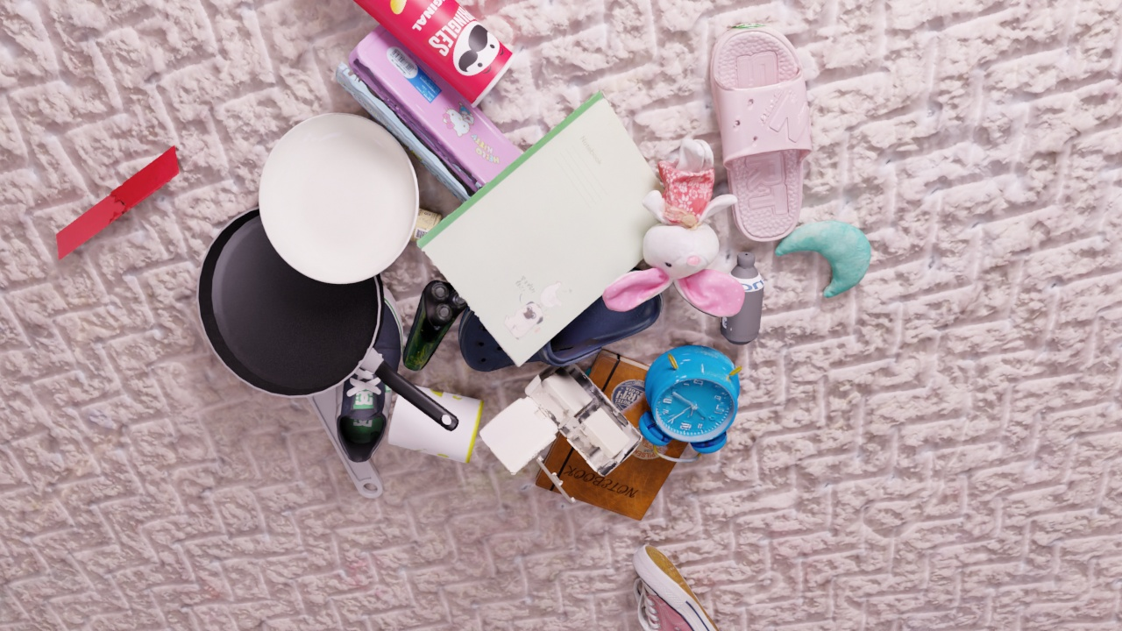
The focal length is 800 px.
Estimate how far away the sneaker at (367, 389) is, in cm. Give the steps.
Edge pixels: (388, 290), (352, 461)
Physical size across the line of sight ≈ 21.4 cm
Apparent size = sqrt((388 - 352)^2 + (461 - 290)^2) = 175 px
Distance = focal length * physical size / apparent size = 800 * 21.4 / 175 = 97.8 cm
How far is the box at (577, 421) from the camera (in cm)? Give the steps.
Edge pixels: (511, 473), (602, 391)
Physical size across the line of sight ≈ 14.3 cm
Apparent size = sqrt((602 - 511)^2 + (473 - 391)^2) = 122 px
Distance = focal length * physical size / apparent size = 800 * 14.3 / 122 = 93.8 cm
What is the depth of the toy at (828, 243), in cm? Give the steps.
Edge pixels: (796, 227), (859, 281)
Physical size across the line of sight ≈ 9.5 cm
Apparent size = sqrt((859 - 796)^2 + (281 - 227)^2) = 83 px
Distance = focal length * physical size / apparent size = 800 * 9.5 / 83 = 91.6 cm
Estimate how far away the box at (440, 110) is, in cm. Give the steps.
Edge pixels: (352, 51), (497, 174)
Physical size across the line of sight ≈ 20.0 cm
Apparent size = sqrt((497 - 352)^2 + (174 - 51)^2) = 190 px
Distance = focal length * physical size / apparent size = 800 * 20.0 / 190 = 84.2 cm
